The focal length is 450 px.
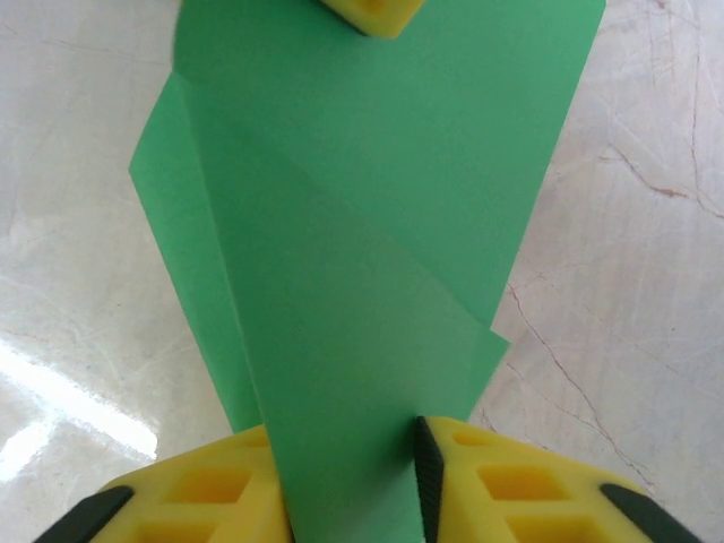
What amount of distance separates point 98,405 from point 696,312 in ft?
0.529

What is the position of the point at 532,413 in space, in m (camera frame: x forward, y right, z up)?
(0.119, 0.047, -0.038)

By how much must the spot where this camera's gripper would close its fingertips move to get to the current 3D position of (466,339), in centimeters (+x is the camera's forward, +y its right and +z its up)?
(2.1, 2.7, 1.8)

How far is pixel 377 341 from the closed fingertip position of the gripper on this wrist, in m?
0.021

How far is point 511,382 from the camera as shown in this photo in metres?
0.118

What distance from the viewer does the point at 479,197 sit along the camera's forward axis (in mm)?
112

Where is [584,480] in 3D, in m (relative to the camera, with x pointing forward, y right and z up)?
(0.064, 0.033, -0.030)

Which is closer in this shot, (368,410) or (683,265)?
(368,410)

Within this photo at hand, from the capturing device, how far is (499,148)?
0.369 feet

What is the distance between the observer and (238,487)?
2.80 inches

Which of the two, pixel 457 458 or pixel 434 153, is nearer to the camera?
pixel 457 458

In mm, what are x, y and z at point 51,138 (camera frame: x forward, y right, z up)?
(97, -67, 30)

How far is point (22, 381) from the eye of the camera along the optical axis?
0.096m

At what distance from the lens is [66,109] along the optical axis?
0.097 m

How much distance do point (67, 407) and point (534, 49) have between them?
0.142 m

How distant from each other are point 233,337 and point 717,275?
139mm

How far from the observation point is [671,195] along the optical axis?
127mm

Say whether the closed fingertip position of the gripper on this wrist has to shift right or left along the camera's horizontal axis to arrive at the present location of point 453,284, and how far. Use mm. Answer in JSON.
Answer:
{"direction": "right", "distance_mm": 23}

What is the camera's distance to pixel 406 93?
10.4 centimetres

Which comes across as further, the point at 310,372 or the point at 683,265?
the point at 683,265

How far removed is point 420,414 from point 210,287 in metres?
0.055

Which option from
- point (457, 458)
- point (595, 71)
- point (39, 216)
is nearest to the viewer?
point (457, 458)

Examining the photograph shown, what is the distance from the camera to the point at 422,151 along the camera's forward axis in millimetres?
106

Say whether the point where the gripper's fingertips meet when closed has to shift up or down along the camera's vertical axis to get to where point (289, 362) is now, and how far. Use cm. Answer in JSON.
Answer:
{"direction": "up", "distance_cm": 1.9}

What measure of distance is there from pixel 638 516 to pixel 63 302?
111mm

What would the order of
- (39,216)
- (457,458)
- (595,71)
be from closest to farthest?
(457,458)
(39,216)
(595,71)
